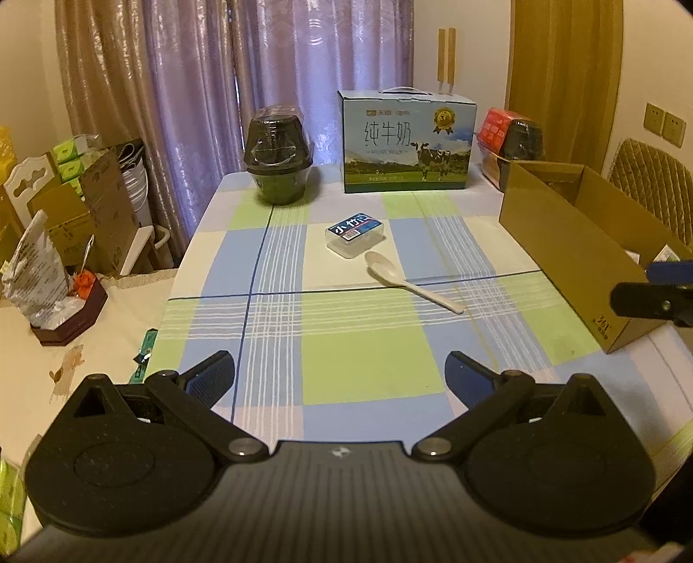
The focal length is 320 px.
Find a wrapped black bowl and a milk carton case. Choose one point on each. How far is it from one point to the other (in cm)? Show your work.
Wrapped black bowl: pixel (280, 160), depth: about 55.1 cm
Milk carton case: pixel (407, 143), depth: about 60.0 cm
Gap in the image plane: about 25.0 cm
Depth gap = 60.0 - 55.1 = 4.9 cm
Straight-line distance = sqrt(gap in the image plane^2 + depth gap^2) = sqrt(25.0^2 + 4.9^2) = 25.5 cm
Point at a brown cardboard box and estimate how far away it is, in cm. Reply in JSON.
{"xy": [576, 243], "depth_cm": 36.6}
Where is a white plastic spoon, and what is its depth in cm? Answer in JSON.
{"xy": [386, 270], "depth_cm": 46.0}
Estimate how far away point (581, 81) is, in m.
0.651
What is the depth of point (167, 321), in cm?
39.8
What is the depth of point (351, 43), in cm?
121.6
